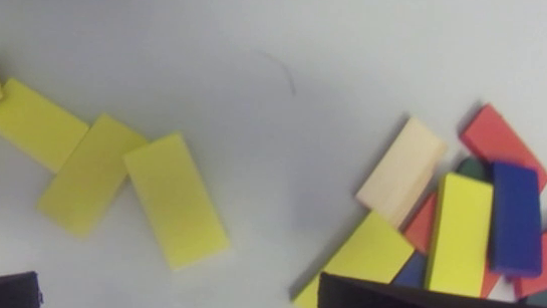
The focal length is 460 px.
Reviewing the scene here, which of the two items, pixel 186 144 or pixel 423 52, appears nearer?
pixel 186 144

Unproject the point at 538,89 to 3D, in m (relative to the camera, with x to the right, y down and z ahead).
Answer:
(0.124, -0.030, 0.186)

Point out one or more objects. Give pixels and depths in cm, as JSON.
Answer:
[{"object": "beige brick", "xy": [402, 172], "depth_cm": 16.1}, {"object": "blue brick", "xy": [515, 219], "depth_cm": 14.9}, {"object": "lone yellow brick", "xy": [174, 201], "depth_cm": 14.6}]

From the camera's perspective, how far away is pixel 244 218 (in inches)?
6.05

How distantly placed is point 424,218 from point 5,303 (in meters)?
0.13

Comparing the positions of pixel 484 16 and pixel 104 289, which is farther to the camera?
pixel 484 16

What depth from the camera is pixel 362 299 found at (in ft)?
0.29

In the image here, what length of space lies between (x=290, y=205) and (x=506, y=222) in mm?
79

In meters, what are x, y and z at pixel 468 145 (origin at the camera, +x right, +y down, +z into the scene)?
(0.077, -0.004, 0.170)

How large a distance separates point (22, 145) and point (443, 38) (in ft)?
0.57

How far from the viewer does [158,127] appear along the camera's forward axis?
16.0 cm

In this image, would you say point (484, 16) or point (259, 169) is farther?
point (484, 16)

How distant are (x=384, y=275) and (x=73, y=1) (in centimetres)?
16.2

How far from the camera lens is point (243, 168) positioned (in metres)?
0.16

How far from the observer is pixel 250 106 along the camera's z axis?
16.6 centimetres

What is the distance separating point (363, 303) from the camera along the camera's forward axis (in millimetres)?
87

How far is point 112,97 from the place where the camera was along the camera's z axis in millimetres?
162

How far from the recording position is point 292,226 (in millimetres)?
155
